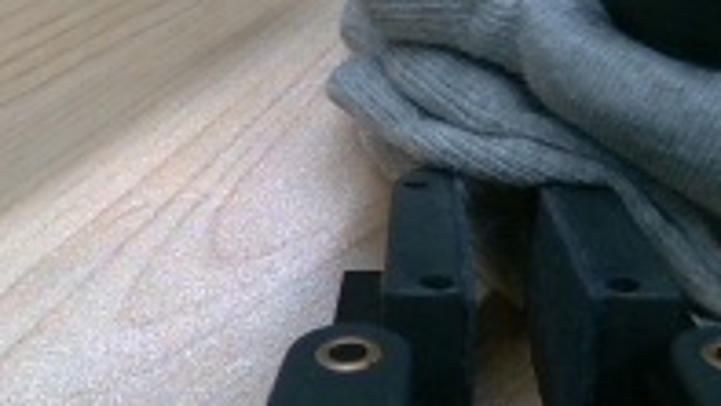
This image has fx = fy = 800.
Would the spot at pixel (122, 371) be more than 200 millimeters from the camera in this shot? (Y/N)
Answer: N
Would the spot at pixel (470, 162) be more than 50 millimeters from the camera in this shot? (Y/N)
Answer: Y
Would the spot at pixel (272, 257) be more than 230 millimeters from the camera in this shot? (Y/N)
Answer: N
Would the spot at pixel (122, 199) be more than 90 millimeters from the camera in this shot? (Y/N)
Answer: Y
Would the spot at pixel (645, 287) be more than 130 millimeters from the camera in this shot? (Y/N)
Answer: N
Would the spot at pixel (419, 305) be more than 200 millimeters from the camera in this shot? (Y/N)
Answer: N
